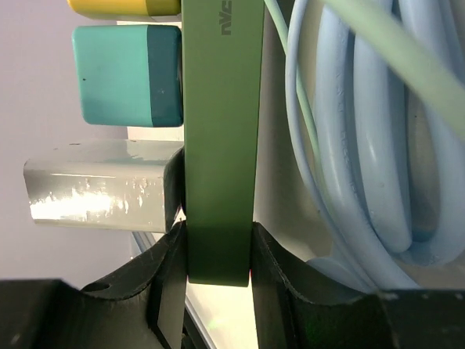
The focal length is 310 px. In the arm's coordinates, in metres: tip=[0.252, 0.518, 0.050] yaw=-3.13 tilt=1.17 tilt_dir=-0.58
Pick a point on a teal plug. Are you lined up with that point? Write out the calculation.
Teal plug: at (127, 64)
Going straight down, the gripper lands at: (281, 215)
Gap right in the picture: about -0.009 m
Gap up in the picture: about 0.073 m
Picture right, in the arm's axes = (cos(yaw), sin(yaw)) = (cos(-3.13), sin(-3.13)) = (-1.000, -0.012)
Picture up, in the arm's axes = (-sin(yaw), cos(yaw)) = (0.012, -1.000)
Move = gap right * picture right + gap up * picture up = -0.009 * (-1.000, -0.012) + 0.073 * (0.012, -1.000) = (0.010, -0.073) m
Goal = tip + move = (0.252, 0.518) + (0.010, -0.073) = (0.262, 0.445) m
Distance to move = sqrt(0.010^2 + (-0.073)^2) = 0.074 m
Lined up (within 0.02 m)? 0.074 >= 0.02, so no
